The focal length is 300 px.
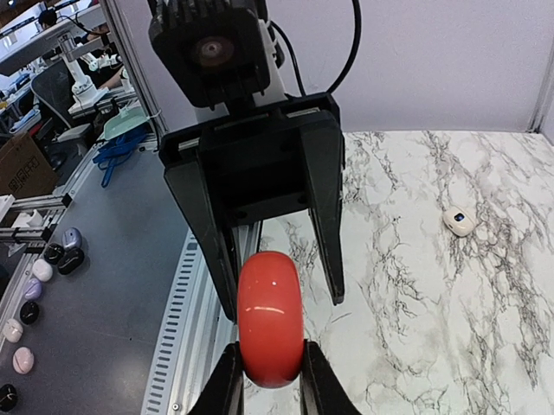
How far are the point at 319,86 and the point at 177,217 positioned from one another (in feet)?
1.342

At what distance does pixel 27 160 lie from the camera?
192.9cm

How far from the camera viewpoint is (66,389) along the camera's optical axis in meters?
0.326

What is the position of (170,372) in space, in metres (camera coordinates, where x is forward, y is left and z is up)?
(0.342, 0.133, -0.222)

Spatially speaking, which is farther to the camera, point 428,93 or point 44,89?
point 44,89

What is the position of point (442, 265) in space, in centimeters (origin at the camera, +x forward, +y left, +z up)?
(37.7, -25.1, -8.7)

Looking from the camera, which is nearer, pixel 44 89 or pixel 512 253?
pixel 512 253

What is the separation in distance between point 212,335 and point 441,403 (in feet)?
1.004

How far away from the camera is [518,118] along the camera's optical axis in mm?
589

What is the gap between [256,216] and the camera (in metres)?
0.187

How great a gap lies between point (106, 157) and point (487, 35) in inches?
38.79

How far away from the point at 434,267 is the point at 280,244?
0.768 ft

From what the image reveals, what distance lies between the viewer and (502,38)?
455 mm

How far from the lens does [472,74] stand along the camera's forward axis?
53.8cm

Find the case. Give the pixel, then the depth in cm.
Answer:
(271, 320), 8.1 cm

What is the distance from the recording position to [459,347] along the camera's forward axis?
11.61 inches

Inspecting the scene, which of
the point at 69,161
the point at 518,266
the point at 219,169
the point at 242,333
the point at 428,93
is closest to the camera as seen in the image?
the point at 242,333

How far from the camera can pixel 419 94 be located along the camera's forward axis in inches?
23.62
